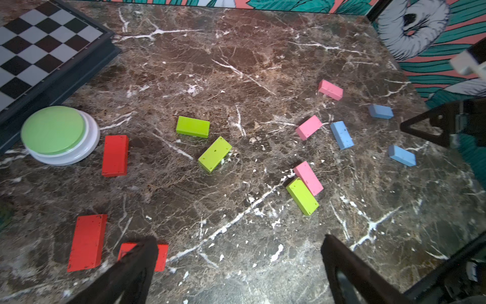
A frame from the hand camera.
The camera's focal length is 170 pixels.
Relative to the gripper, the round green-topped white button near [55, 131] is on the left.
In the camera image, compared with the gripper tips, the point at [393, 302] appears lower.
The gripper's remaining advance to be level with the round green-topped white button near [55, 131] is 16.4 centimetres.
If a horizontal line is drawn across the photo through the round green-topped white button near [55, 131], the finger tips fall below it.
